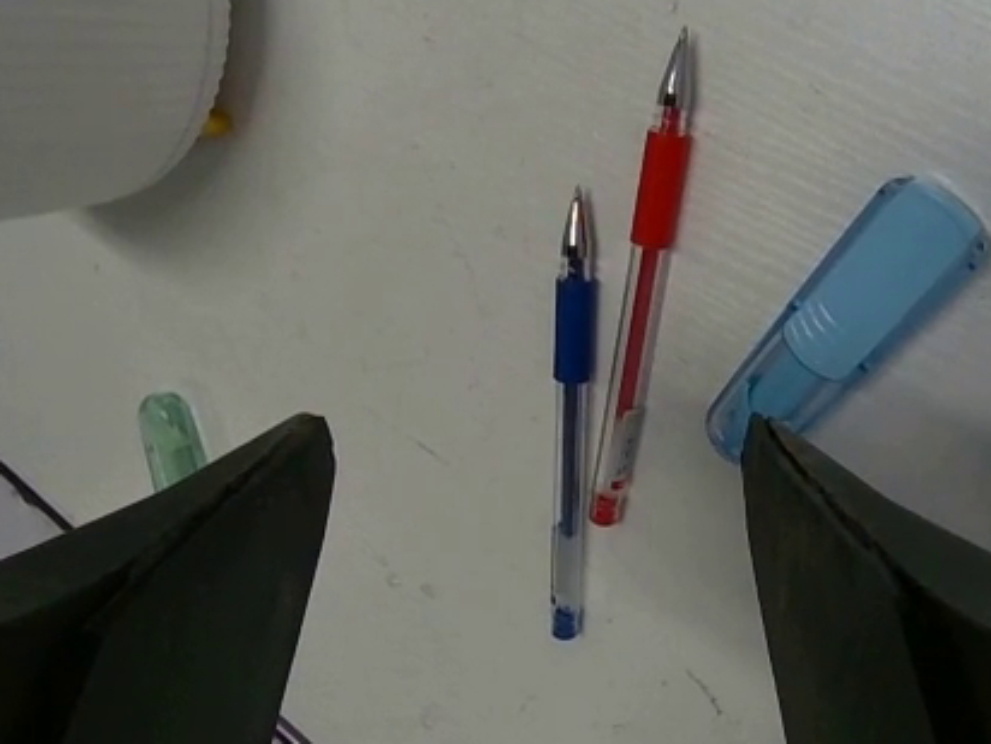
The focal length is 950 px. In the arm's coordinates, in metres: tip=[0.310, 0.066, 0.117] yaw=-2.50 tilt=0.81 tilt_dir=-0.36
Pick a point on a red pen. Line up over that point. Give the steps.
Red pen: pixel (662, 174)
Going straight down, the gripper lands at: (759, 315)
Error right in the picture ≈ -0.024 m
Error up in the picture ≈ 0.036 m
Picture right, in the arm's axes = (cos(yaw), sin(yaw)) = (cos(-2.50), sin(-2.50)) = (-0.801, -0.598)
Picture up, in the arm's axes = (-sin(yaw), cos(yaw)) = (0.598, -0.801)
Move = error right × picture right + error up × picture up = -0.024 × (-0.801, -0.598) + 0.036 × (0.598, -0.801) = (0.041, -0.014) m
Goal = tip + move = (0.310, 0.066) + (0.041, -0.014) = (0.351, 0.052) m
Length of the move = √(0.041² + (-0.014)²) = 0.043 m
Lined up already (within 0.02 m)? 0.043 ≥ 0.02, so no
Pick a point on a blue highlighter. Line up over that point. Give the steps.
Blue highlighter: pixel (915, 246)
Going straight down, the gripper lands at: (759, 315)
Error right in the picture ≈ 0.039 m
Error up in the picture ≈ 0.022 m
Picture right, in the arm's axes = (cos(yaw), sin(yaw)) = (cos(-2.50), sin(-2.50)) = (-0.801, -0.598)
Picture up, in the arm's axes = (-sin(yaw), cos(yaw)) = (0.598, -0.801)
Move = error right × picture right + error up × picture up = 0.039 × (-0.801, -0.598) + 0.022 × (0.598, -0.801) = (-0.018, -0.041) m
Goal = tip + move = (0.310, 0.066) + (-0.018, -0.041) = (0.292, 0.025) m
Length of the move = √((-0.018)² + (-0.041)²) = 0.045 m
Lined up already (within 0.02 m)? 0.045 ≥ 0.02, so no
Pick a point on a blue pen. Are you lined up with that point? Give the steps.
Blue pen: pixel (571, 290)
Going straight down, the gripper lands at: (759, 315)
Error right in the picture ≈ -0.052 m
Error up in the picture ≈ 0.003 m
Picture right, in the arm's axes = (cos(yaw), sin(yaw)) = (cos(-2.50), sin(-2.50)) = (-0.801, -0.598)
Picture up, in the arm's axes = (-sin(yaw), cos(yaw)) = (0.598, -0.801)
Move = error right × picture right + error up × picture up = -0.052 × (-0.801, -0.598) + 0.003 × (0.598, -0.801) = (0.043, 0.029) m
Goal = tip + move = (0.310, 0.066) + (0.043, 0.029) = (0.353, 0.095) m
Length of the move = √(0.043² + 0.029²) = 0.052 m
Lined up (within 0.02 m)? 0.052 ≥ 0.02, so no
